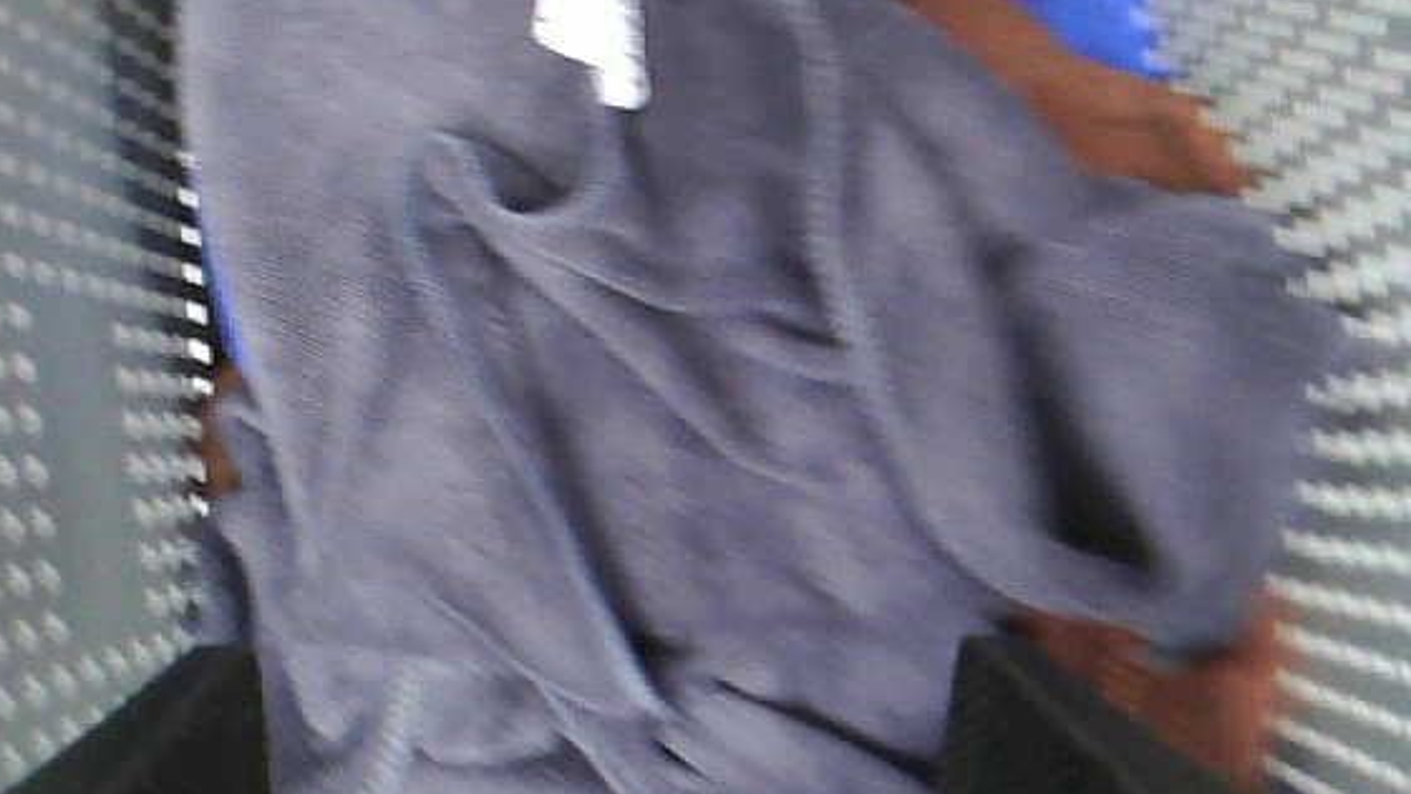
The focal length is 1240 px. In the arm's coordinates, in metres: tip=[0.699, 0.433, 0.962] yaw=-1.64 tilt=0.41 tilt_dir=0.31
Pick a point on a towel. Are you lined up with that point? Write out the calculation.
Towel: pixel (656, 434)
Spot straight below the gripper: (697, 557)
Offset right in the picture ≈ -0.010 m
Offset up in the picture ≈ 0.027 m
Picture right, in the arm's axes = (cos(yaw), sin(yaw)) = (cos(-1.64), sin(-1.64)) = (-0.069, -0.998)
Picture up, in the arm's axes = (-sin(yaw), cos(yaw)) = (0.998, -0.069)
Move = offset right · picture right + offset up · picture up = -0.010 · (-0.069, -0.998) + 0.027 · (0.998, -0.069) = (0.028, 0.008) m
Target = tip + move = (0.699, 0.433) + (0.028, 0.008) = (0.727, 0.441) m
Length of the move = √(0.028² + 0.008²) = 0.029 m
Lined up (within 0.02 m)? 0.029 ≥ 0.02, so no
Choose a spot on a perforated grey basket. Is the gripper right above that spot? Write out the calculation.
Perforated grey basket: pixel (28, 359)
Spot straight below the gripper: (697, 557)
Offset right in the picture ≈ -0.132 m
Offset up in the picture ≈ 0.041 m
Picture right, in the arm's axes = (cos(yaw), sin(yaw)) = (cos(-1.64), sin(-1.64)) = (-0.069, -0.998)
Picture up, in the arm's axes = (-sin(yaw), cos(yaw)) = (0.998, -0.069)
Move = offset right · picture right + offset up · picture up = -0.132 · (-0.069, -0.998) + 0.041 · (0.998, -0.069) = (0.050, 0.129) m
Target = tip + move = (0.699, 0.433) + (0.050, 0.129) = (0.749, 0.562) m
Length of the move = √(0.050² + 0.129²) = 0.138 m
Lined up (within 0.02 m)? 0.138 ≥ 0.02, so no
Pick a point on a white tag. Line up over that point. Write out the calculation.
White tag: pixel (585, 6)
Spot straight below the gripper: (697, 557)
Offset right in the picture ≈ -0.021 m
Offset up in the picture ≈ 0.110 m
Picture right, in the arm's axes = (cos(yaw), sin(yaw)) = (cos(-1.64), sin(-1.64)) = (-0.069, -0.998)
Picture up, in the arm's axes = (-sin(yaw), cos(yaw)) = (0.998, -0.069)
Move = offset right · picture right + offset up · picture up = -0.021 · (-0.069, -0.998) + 0.110 · (0.998, -0.069) = (0.111, 0.013) m
Target = tip + move = (0.699, 0.433) + (0.111, 0.013) = (0.810, 0.446) m
Length of the move = √(0.111² + 0.013²) = 0.112 m
Lined up to begin with (within 0.02 m)? 0.112 ≥ 0.02, so no
